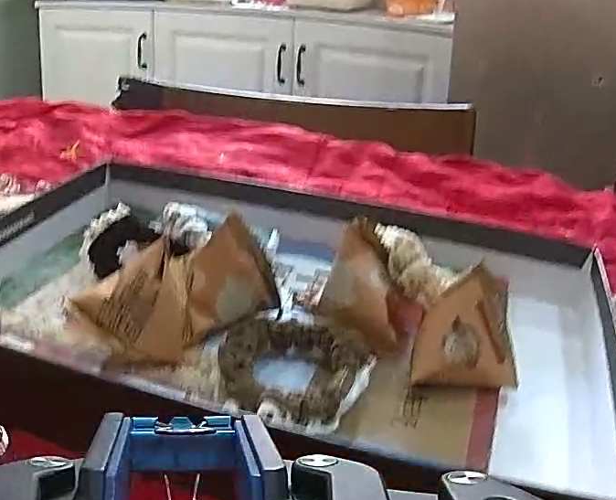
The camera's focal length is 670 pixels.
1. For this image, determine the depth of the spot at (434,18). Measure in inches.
69 in
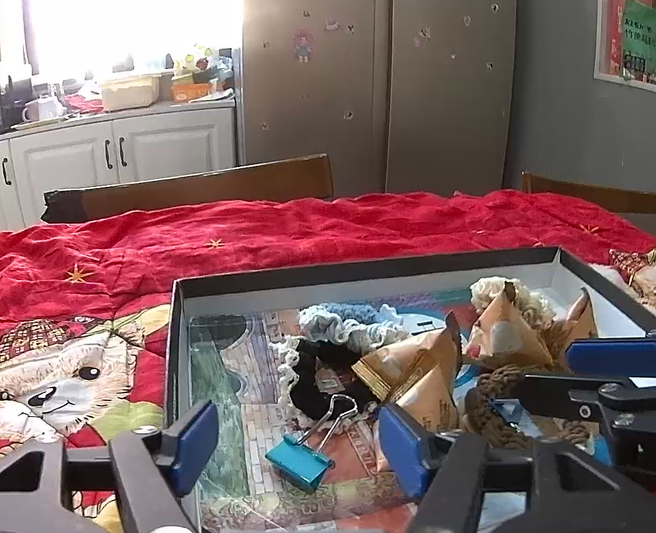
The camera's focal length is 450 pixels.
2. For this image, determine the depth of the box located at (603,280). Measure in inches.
12 in
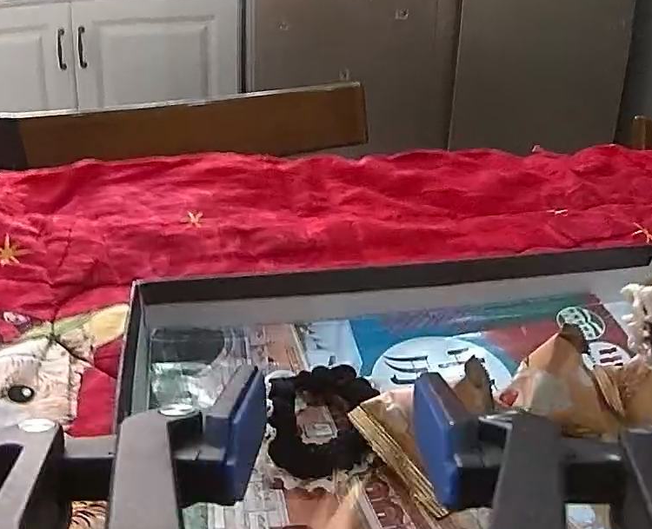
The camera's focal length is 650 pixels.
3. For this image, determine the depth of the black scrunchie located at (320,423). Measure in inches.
11 in
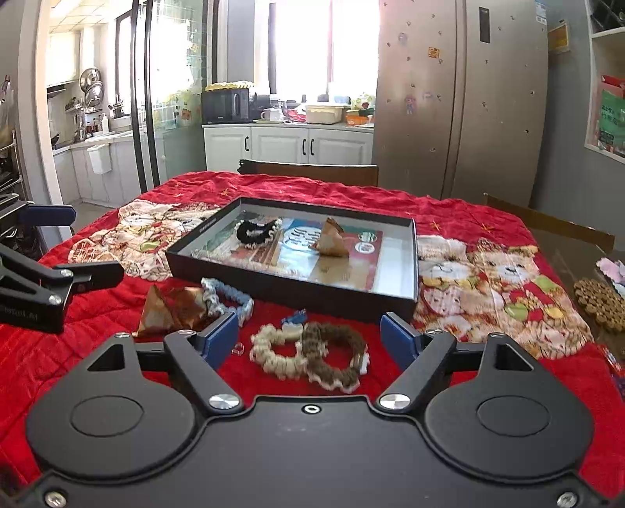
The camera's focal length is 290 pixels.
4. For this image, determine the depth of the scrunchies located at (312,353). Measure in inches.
9 in
